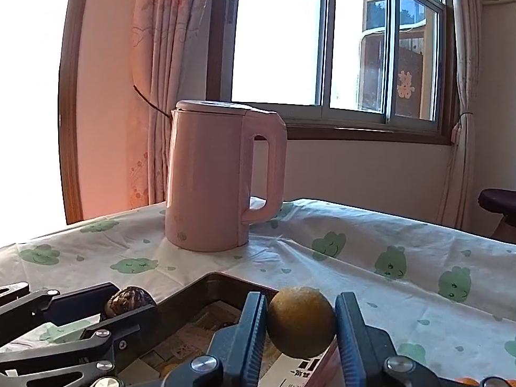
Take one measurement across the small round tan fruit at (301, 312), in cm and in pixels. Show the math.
Real size ≈ 2.6 cm
Edge pixels: (301, 286), (301, 358)
Size in pixels = 358 - 286 = 72 px
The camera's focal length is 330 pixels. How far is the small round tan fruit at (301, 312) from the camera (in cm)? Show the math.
Depth = focal length * real size / size in pixels = 330 * 2.6 / 72 = 11.9 cm
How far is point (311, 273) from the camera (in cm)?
41.5
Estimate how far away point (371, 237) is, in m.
0.453
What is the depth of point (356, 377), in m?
0.075
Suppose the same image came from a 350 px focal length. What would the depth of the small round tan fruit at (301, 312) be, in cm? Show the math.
Depth = focal length * real size / size in pixels = 350 * 2.6 / 72 = 12.6 cm
